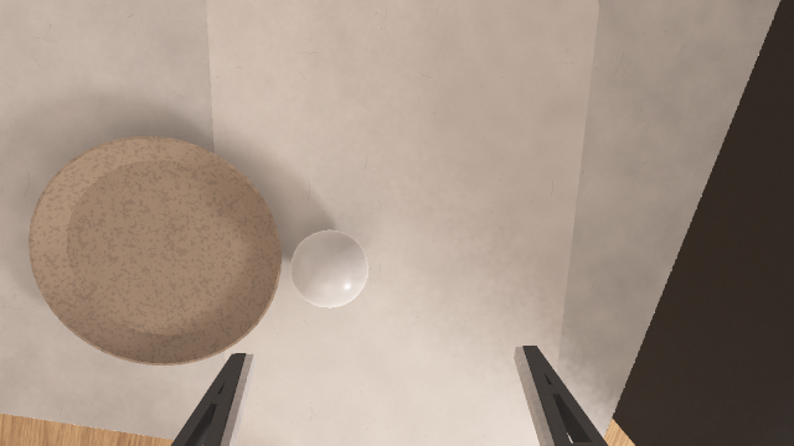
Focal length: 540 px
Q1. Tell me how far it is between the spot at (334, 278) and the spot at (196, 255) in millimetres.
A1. around 135 millimetres

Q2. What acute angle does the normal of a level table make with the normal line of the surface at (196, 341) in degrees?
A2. around 36°

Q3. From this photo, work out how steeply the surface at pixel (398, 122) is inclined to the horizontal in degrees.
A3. around 0°

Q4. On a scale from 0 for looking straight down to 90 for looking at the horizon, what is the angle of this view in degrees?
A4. around 16°

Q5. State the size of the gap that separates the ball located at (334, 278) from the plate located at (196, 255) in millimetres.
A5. around 10 millimetres

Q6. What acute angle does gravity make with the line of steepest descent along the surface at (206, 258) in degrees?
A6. around 90°

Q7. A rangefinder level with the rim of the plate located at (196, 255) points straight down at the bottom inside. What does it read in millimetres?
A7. around 17 millimetres

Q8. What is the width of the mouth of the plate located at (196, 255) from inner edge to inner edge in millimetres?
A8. around 199 millimetres

